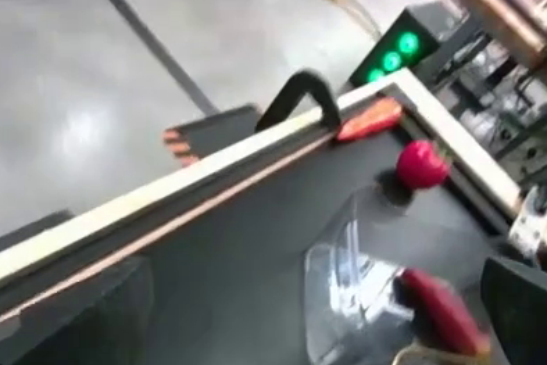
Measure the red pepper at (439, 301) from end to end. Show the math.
Physical size ≈ 11.1 cm
Edge pixels: (418, 271), (479, 357)
Apparent size = √((479 − 418)² + (357 − 271)²) = 105 px
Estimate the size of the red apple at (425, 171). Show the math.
Physical size ≈ 6.7 cm
Edge pixels: (404, 150), (438, 184)
Apparent size = √((438 − 404)² + (184 − 150)²) = 48 px
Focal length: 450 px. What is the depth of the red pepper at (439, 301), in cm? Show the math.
Distance = focal length × physical size ÷ apparent size = 450 × 11.1 ÷ 105 = 47.6 cm
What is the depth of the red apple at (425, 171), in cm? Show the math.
Distance = focal length × physical size ÷ apparent size = 450 × 6.7 ÷ 48 = 62.8 cm
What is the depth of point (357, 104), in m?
0.671
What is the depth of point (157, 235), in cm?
41.5
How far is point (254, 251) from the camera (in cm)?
46.0
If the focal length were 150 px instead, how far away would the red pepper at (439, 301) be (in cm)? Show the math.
Distance = focal length × physical size ÷ apparent size = 150 × 11.1 ÷ 105 = 15.9 cm
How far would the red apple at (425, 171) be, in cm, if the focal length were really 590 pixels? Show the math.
Distance = focal length × physical size ÷ apparent size = 590 × 6.7 ÷ 48 = 82.4 cm
